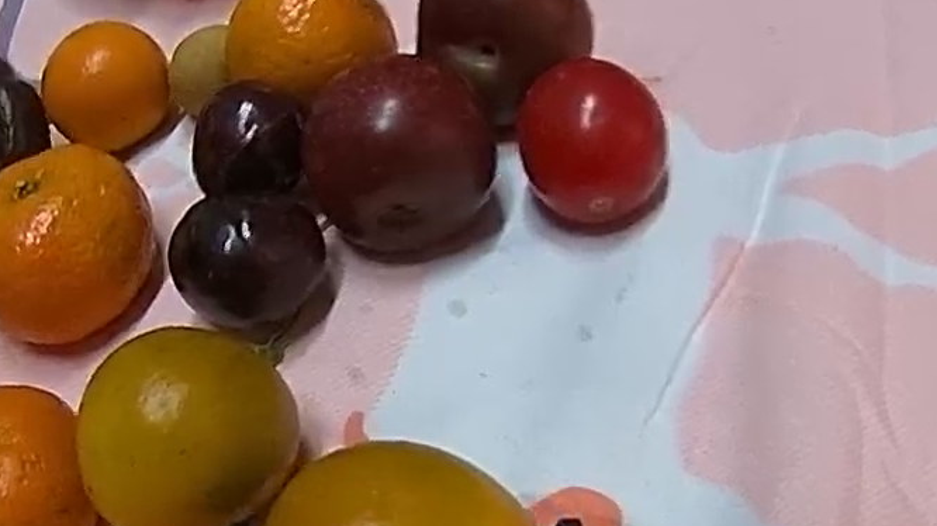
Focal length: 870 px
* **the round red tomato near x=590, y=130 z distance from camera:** 15.1 cm
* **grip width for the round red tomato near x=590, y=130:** 2.7 cm
